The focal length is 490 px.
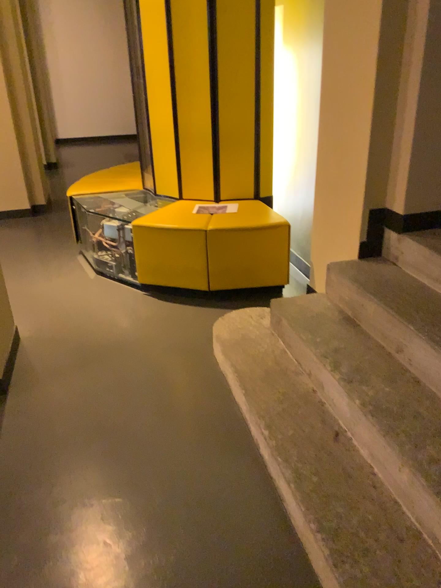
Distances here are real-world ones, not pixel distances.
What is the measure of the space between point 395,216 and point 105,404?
1607mm

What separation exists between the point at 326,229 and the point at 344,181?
30 cm

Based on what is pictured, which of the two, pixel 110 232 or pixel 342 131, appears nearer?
pixel 342 131

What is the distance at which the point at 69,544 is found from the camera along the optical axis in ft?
5.12

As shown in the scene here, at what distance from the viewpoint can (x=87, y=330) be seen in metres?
2.83

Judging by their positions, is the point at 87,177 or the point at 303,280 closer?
the point at 303,280

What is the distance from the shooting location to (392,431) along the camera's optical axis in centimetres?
155

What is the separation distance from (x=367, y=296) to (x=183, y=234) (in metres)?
1.29

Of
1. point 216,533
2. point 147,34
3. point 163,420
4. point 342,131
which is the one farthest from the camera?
point 147,34

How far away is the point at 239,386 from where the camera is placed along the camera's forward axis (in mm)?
2100

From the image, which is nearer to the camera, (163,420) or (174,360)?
(163,420)

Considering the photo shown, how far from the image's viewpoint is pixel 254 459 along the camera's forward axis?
1.86 metres

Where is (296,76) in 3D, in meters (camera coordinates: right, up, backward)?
(0.49, 1.35, -3.11)

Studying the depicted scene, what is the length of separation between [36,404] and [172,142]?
2.06 meters

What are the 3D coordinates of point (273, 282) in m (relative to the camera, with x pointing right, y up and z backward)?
(0.35, 0.03, -3.15)

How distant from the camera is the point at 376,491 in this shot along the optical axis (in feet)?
5.03

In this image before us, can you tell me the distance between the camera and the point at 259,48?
3119mm

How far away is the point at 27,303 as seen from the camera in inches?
125

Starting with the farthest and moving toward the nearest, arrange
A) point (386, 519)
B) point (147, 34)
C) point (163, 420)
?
point (147, 34) > point (163, 420) > point (386, 519)

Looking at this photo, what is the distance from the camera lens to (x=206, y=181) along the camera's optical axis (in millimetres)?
3463

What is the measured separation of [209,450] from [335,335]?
72 cm

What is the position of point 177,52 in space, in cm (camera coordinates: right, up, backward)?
(-28, 153, -319)

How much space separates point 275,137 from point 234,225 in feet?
2.59
